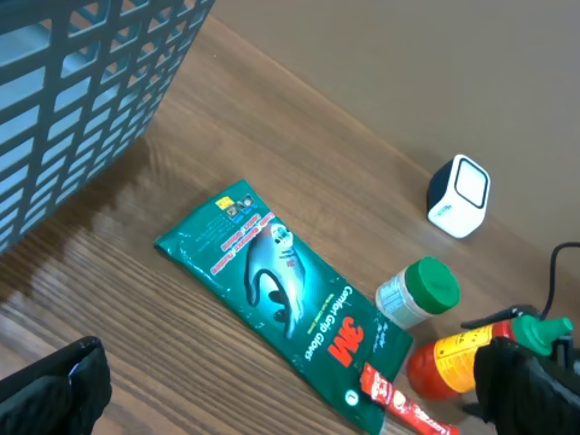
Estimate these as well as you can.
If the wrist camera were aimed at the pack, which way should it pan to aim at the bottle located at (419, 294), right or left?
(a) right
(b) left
a
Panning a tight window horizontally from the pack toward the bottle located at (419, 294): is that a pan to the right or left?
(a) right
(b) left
a
